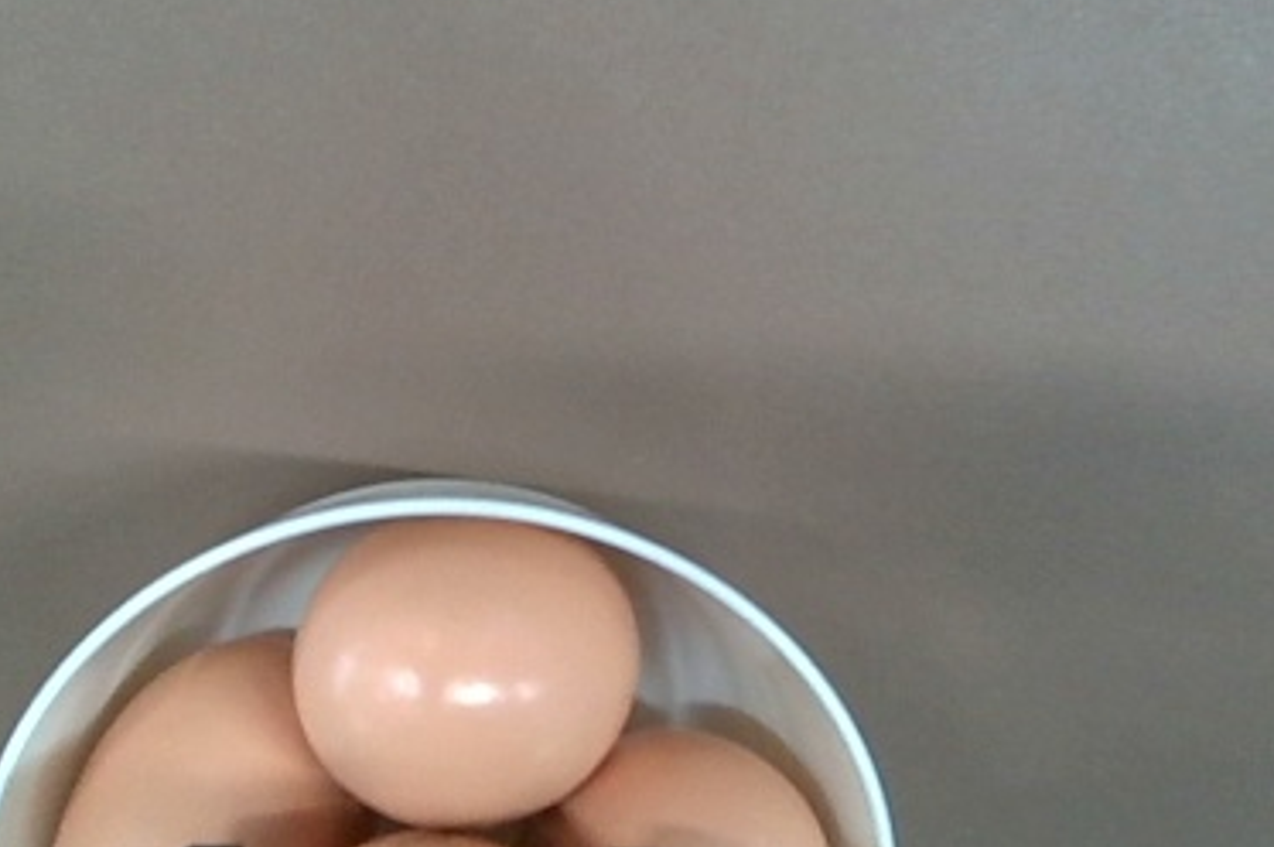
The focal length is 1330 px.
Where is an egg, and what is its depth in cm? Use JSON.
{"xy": [466, 650], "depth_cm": 15.7}
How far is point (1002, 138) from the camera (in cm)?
19.1
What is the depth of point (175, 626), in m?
0.183
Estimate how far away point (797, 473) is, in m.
0.202
